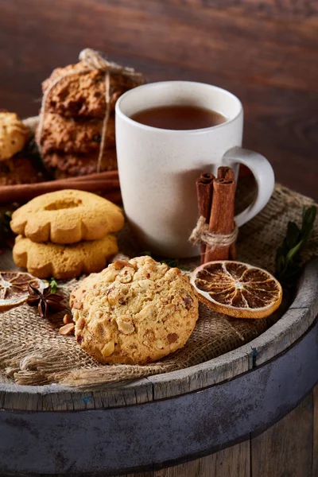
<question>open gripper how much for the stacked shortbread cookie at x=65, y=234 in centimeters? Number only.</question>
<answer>7.1</answer>
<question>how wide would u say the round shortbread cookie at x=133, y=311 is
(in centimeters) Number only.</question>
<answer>7.0</answer>
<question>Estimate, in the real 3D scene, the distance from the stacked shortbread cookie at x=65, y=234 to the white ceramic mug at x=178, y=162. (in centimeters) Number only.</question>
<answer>8.4</answer>
